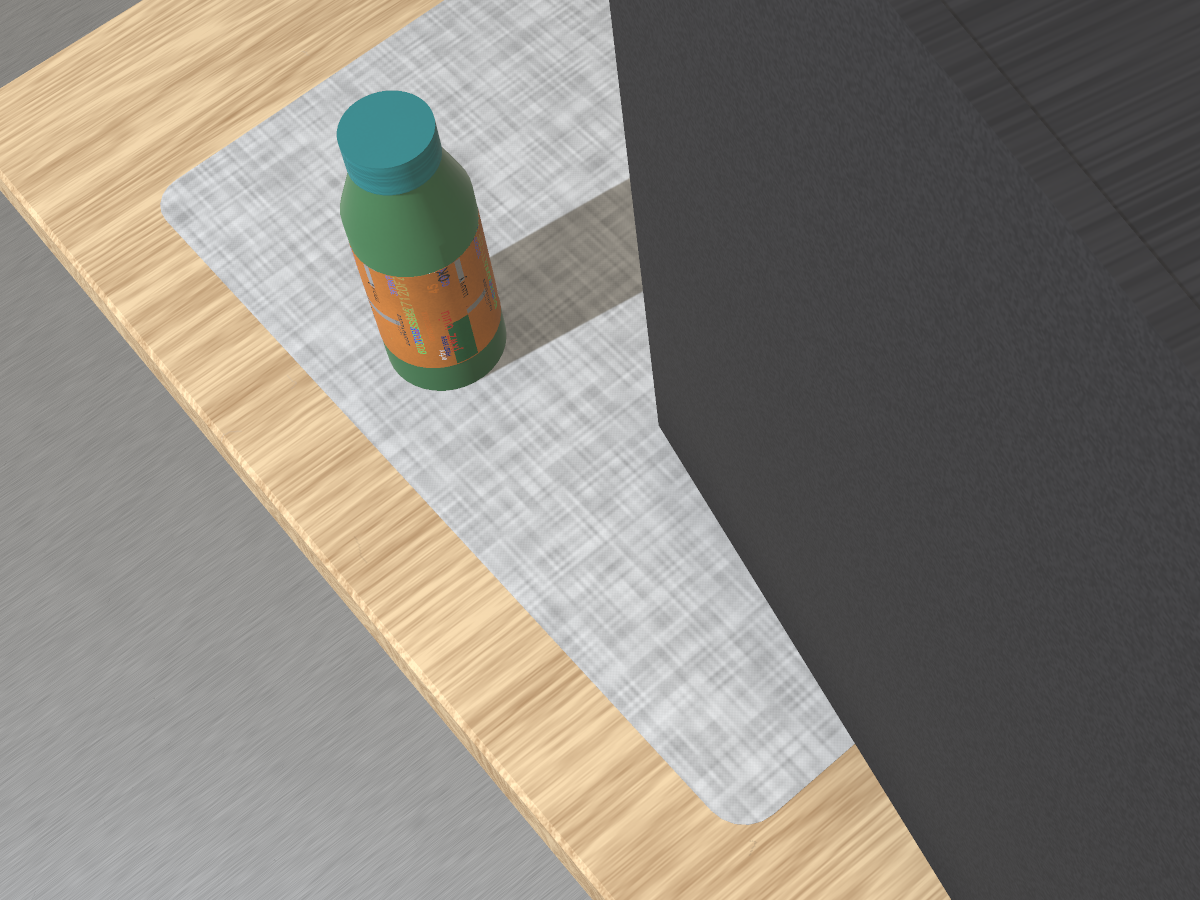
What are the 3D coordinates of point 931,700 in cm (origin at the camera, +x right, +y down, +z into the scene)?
(8.3, 6.3, 46.6)

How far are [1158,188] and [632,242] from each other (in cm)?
40.0

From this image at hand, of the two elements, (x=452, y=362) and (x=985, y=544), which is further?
(x=452, y=362)

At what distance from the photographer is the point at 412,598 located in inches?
23.90

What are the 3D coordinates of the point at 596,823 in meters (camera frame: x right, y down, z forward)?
(-0.001, 0.114, 0.564)

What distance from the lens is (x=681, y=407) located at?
585 millimetres

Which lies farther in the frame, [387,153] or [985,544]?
[387,153]

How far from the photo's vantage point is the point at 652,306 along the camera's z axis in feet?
1.835

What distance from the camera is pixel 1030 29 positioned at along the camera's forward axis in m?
0.297

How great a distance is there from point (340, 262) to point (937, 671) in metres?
0.313

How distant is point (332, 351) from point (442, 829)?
932mm

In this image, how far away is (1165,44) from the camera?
29.3 centimetres

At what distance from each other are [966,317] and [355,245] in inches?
11.55

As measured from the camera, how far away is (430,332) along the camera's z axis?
61.4 cm

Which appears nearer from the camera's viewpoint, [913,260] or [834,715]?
[913,260]

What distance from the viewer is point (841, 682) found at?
0.549m

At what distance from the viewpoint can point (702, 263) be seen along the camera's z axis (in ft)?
1.584
